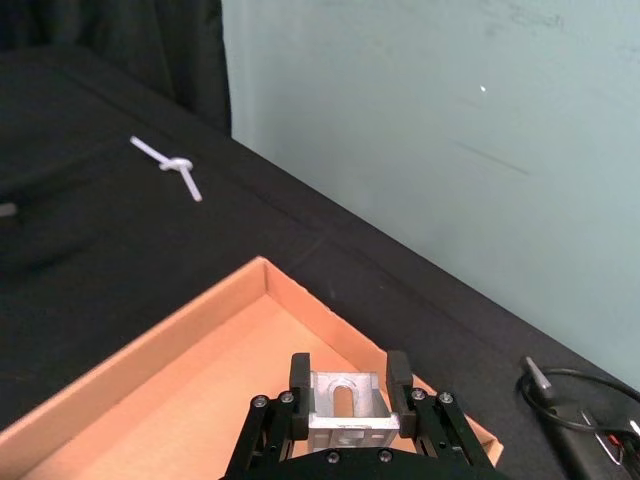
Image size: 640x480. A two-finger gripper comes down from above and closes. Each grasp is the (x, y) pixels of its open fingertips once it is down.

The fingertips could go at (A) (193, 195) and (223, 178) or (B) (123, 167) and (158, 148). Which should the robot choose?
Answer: B

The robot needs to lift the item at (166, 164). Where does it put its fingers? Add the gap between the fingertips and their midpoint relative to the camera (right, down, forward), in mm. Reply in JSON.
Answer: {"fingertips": [[149, 175], [202, 165]], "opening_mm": 55, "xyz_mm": [-154, -76, 424]}

